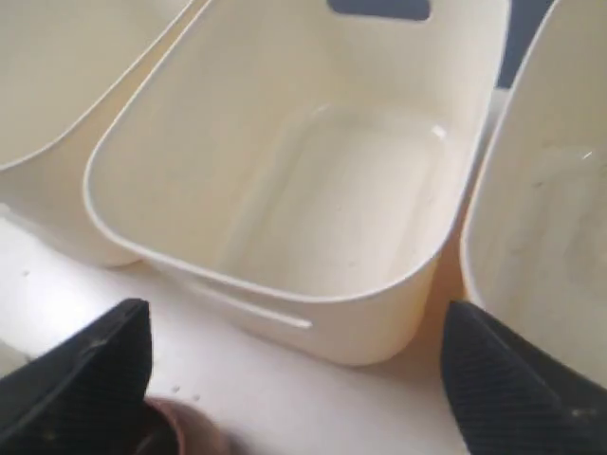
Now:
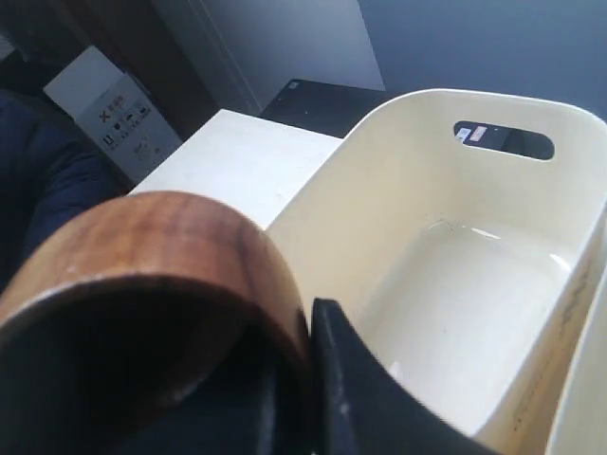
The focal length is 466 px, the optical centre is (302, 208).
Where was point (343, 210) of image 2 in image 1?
[30, 41]
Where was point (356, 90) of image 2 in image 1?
out of view
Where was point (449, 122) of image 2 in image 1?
out of view
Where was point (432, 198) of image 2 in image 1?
[143, 46]
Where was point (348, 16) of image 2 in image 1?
out of view
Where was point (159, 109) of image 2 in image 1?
out of view
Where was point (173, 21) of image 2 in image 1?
out of view
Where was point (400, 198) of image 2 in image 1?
[105, 41]
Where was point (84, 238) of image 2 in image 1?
out of view
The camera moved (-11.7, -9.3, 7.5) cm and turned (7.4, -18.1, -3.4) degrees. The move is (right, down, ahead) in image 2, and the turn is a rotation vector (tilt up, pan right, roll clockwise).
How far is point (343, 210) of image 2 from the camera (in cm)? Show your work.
In image 1: (30, 41)
Lens distortion: small
With the camera's turn undone = (30, 41) rotated by (-7.4, 18.1, 3.4) degrees = (214, 112)
Disparity in x = 214 - 343 = -129 px
Pixels from centre = 214 - 302 = -88 px
Depth = (focal length * move right - pixels from centre * move ahead) / disparity = (466 * (-11.7) - (-88) * 7.5) / (-129) = (-5452.2 - (-660)) / (-129) = -4792.2 / (-129) = 37.1 cm
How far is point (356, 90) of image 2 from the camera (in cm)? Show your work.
In image 1: out of view, so can't triangulate
Depth: about 99.5 cm
